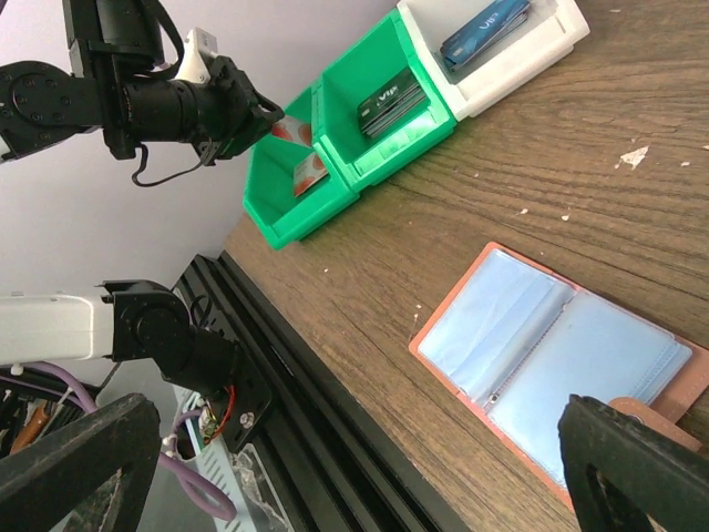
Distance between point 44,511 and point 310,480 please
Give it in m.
0.306 metres
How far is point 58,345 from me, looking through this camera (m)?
0.350 metres
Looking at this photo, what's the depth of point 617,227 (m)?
0.274 metres
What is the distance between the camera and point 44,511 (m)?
0.063 metres
